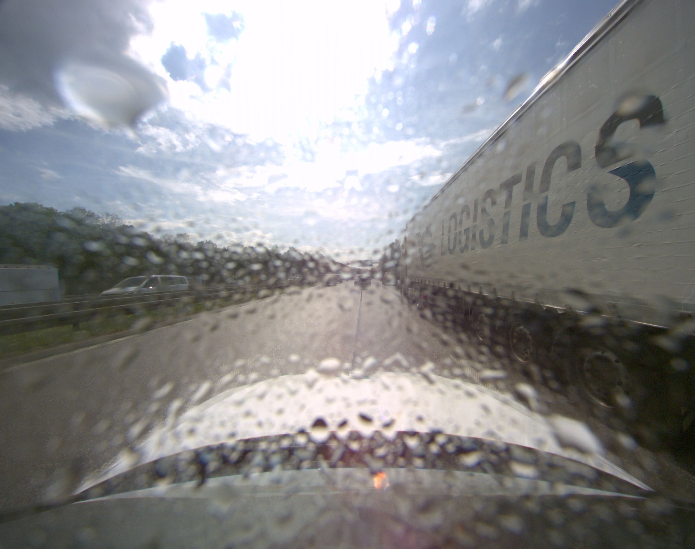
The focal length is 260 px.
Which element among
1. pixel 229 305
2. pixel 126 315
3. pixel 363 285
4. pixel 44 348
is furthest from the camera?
pixel 363 285

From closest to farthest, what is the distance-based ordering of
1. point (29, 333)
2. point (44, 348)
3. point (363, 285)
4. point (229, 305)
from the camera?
point (44, 348) → point (29, 333) → point (229, 305) → point (363, 285)

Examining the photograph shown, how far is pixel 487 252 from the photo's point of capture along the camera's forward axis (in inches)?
188

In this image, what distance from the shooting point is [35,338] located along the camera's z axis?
6.12 metres

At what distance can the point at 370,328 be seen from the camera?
24.4 feet

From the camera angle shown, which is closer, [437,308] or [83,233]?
[437,308]

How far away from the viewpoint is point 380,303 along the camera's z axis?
45.6 feet

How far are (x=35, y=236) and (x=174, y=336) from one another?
4245 cm

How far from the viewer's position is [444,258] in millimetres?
7223

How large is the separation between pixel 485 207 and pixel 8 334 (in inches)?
387

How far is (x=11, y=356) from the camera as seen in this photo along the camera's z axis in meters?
5.05

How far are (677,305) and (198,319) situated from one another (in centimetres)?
1099

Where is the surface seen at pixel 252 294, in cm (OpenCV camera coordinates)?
(-653, 137, 1696)

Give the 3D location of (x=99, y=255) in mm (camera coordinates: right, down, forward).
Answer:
(-35105, -2328, 36112)

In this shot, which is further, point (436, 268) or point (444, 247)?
point (436, 268)

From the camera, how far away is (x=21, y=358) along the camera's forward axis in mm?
5175

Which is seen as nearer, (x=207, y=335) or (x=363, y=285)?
(x=207, y=335)

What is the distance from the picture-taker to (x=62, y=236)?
32260mm

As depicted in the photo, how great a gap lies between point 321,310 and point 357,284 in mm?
15430

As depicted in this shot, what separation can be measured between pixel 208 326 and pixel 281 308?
4.47 metres

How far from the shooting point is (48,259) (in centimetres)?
3513

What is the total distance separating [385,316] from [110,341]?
8272mm

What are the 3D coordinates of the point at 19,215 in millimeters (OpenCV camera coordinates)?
(-39108, -6620, 30527)
